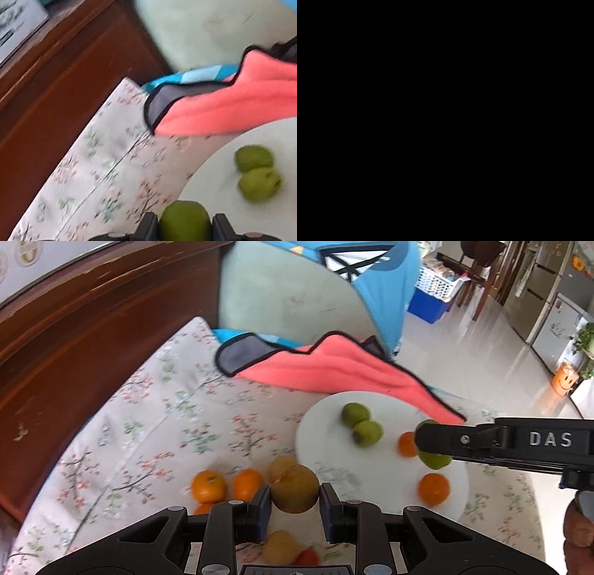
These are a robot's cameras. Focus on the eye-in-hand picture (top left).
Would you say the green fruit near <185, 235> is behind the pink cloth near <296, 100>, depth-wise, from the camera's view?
No.
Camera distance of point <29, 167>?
41.2 cm.
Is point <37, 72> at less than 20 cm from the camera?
No.
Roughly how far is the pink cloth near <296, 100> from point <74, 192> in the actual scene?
29.1 cm or so.
